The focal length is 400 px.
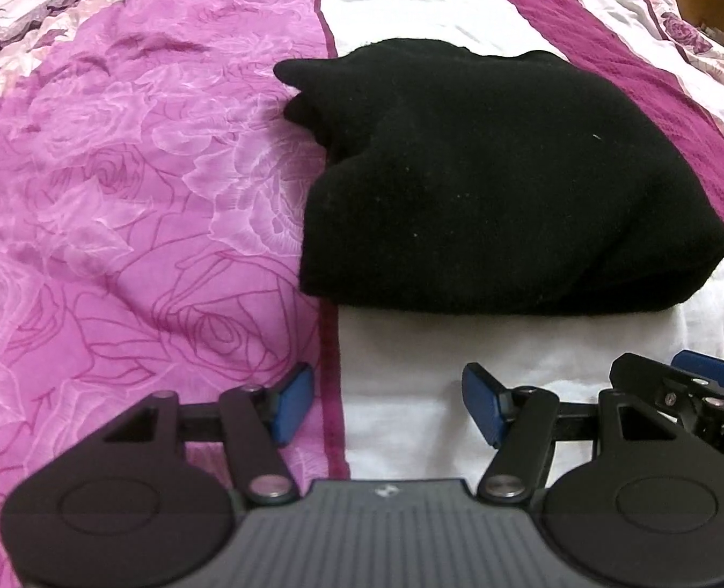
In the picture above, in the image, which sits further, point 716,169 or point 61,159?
point 716,169

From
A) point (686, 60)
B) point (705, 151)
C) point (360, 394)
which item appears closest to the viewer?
point (360, 394)

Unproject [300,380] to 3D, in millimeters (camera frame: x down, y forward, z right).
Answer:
(28, 125, -20)

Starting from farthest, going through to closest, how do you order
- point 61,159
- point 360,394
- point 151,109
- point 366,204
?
point 151,109 > point 61,159 > point 360,394 > point 366,204

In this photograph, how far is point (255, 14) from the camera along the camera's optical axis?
1.242ft

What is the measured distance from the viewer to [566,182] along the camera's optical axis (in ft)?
0.482

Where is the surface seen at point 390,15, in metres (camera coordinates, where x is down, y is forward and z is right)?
(-0.329, 0.388, 0.029)

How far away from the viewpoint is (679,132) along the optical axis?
0.283m

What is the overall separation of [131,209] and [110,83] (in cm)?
19.9

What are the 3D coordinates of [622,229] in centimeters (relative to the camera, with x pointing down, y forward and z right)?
(-2.6, 13.9, 10.8)

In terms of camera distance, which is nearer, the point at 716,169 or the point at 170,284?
the point at 170,284

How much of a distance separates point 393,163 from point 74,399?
0.150m

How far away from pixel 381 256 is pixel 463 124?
0.252 feet

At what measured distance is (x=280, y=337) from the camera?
6.49 inches

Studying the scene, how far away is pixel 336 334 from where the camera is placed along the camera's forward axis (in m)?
0.169

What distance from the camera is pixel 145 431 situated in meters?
0.081

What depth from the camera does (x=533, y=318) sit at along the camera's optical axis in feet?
0.583

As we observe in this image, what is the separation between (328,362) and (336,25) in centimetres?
37.5

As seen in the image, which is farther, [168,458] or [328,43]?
[328,43]

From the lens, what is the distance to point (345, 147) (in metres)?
0.155

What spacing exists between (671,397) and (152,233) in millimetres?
245

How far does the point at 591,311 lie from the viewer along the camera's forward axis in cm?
17.4

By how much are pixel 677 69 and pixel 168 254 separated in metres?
0.706
